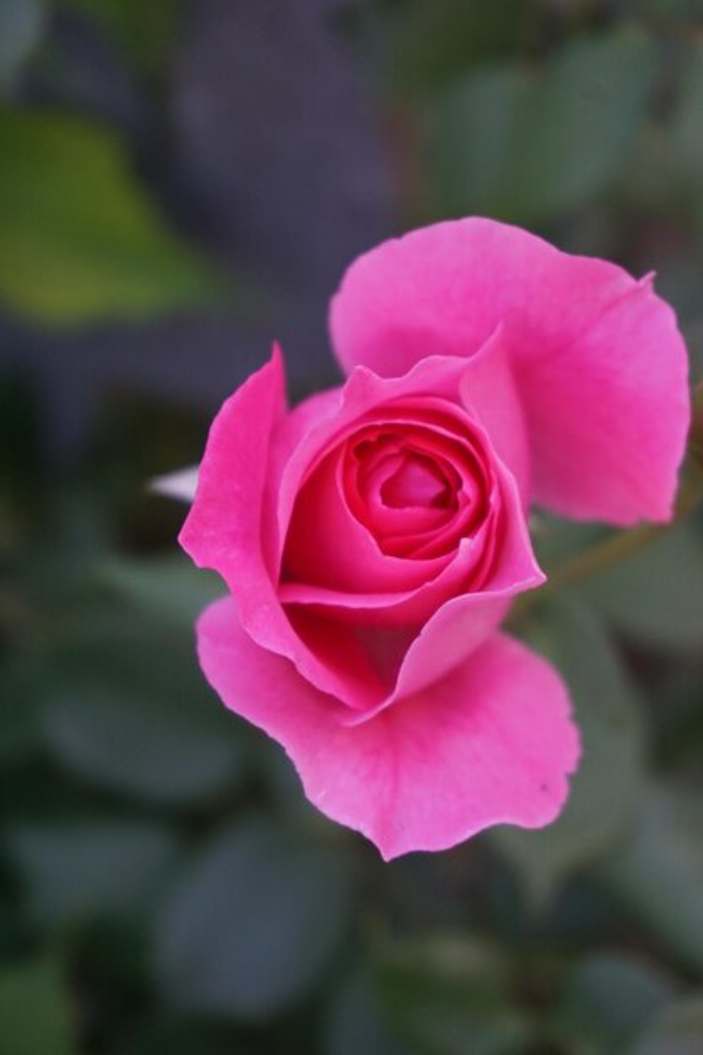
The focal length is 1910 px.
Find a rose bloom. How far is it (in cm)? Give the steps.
Pixel: (429, 523)
Edge pixels: (327, 811), (535, 240)
Span in the image = sqrt((535 - 327)**2 + (811 - 240)**2) = 608 px
Actual span ~ 7.2 cm
Depth = focal length * actual span / span in the image = 1910 * 7.2 / 608 = 22.6 cm
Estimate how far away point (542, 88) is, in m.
0.35
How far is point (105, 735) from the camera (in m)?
0.37
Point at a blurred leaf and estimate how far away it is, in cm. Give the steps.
Pixel: (597, 764)
Edge pixels: (543, 902), (597, 619)
Span in the image = sqrt((597 - 543)**2 + (902 - 619)**2) = 288 px
Actual span ~ 4.6 cm
Depth = focal length * actual span / span in the image = 1910 * 4.6 / 288 = 30.5 cm
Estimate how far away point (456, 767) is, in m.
0.22
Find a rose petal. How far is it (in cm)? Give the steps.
Pixel: (412, 744)
Edge pixels: (213, 686), (567, 774)
Span in the image = sqrt((567 - 213)**2 + (774 - 686)**2) = 365 px
Actual span ~ 4.3 cm
Depth = focal length * actual span / span in the image = 1910 * 4.3 / 365 = 22.5 cm
